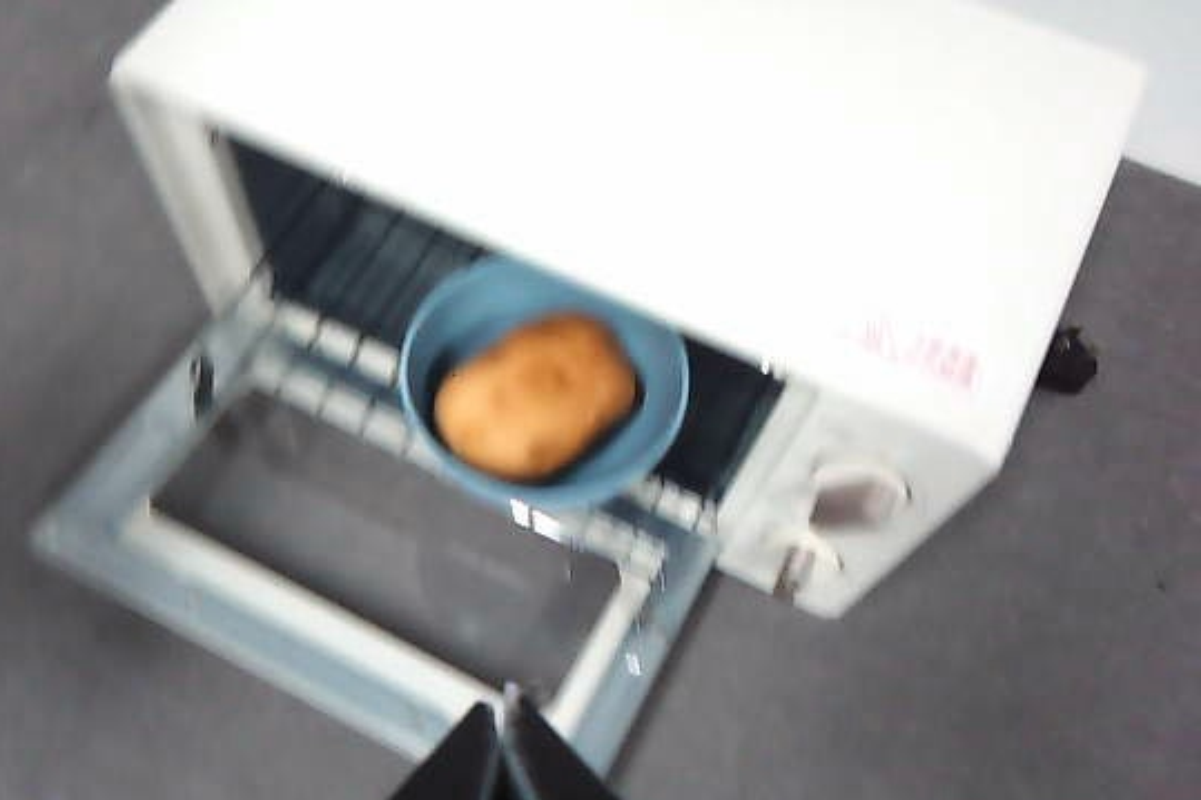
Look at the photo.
how far away is the blue bowl at (495, 295) from the orange-brown potato at (524, 406)
Answer:
6.1 centimetres
Is the orange-brown potato at (524, 406) more than 3 centimetres wide, edge to edge? (Y/N)
Answer:
Y
The orange-brown potato at (524, 406): how long?
Answer:
8.3 centimetres
